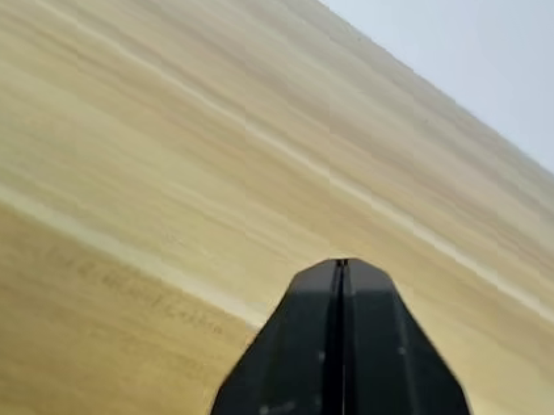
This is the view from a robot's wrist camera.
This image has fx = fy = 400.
1. How far is the spot at pixel (184,294) to the spot at pixel (315,330) (mm)? No need to be exact. Leave out the unit.
75
2. What depth would a depth sensor at the camera report for the spot at pixel (401,63) (mm)? No need to be exact. Leave out the unit.
593
3. Which is nearest the camera out of the spot at pixel (184,294) and the spot at pixel (374,290)?
spot at pixel (374,290)
